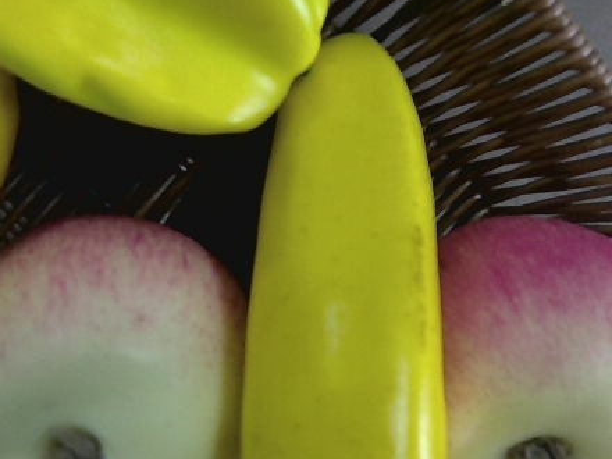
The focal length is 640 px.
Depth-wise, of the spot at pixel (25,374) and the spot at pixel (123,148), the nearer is the spot at pixel (25,374).
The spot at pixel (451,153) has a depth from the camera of 8 inches.
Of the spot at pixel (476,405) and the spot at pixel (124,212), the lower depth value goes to the spot at pixel (476,405).
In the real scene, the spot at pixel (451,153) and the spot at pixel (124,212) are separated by 4 inches, point to point.
